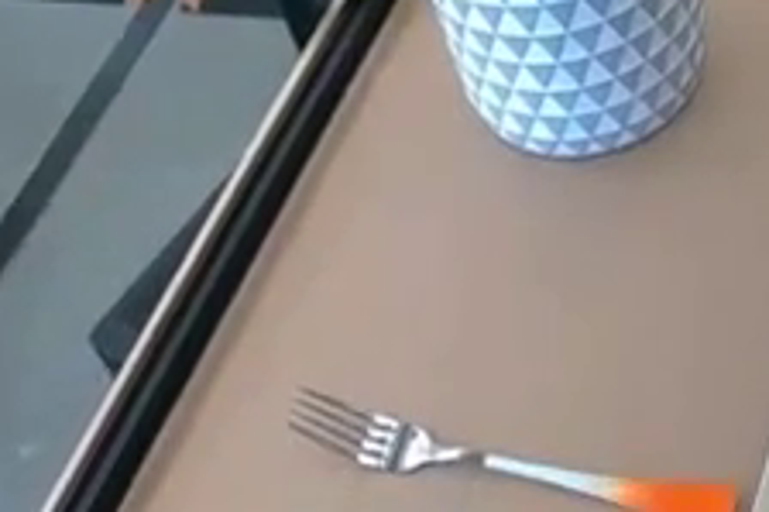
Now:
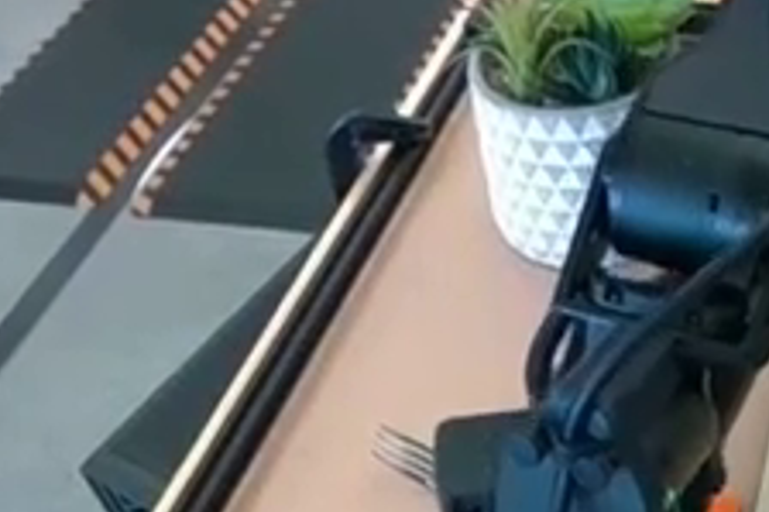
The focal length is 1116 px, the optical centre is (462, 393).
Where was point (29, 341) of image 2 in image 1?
[81, 160]
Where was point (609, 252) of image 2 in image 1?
moved
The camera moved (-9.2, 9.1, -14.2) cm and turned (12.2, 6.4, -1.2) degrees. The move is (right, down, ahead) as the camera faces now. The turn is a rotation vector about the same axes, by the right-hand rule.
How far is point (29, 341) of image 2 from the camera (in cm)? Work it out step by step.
Same point in image 1: (81, 160)
Lens distortion: small
Corrected for the turn = (81, 160) rotated by (-12.2, -6.4, 1.2) degrees = (-51, 387)
Disparity in x = -51 − 29 = -80 px
Pixels from centre = -51 − 462 = -513 px
Depth = (focal length × move right − pixels from centre × move ahead) ÷ disparity = (1116 × (-9.2) − (-513) × (-14.2)) ÷ (-80) = (-10267.2 − 7284.6) ÷ (-80) = -17551.8 ÷ (-80) = 219.4 cm
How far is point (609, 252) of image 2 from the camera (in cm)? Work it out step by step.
Same point in image 1: it moved, so can't triangulate
Estimated depth ≈ 39.1 cm
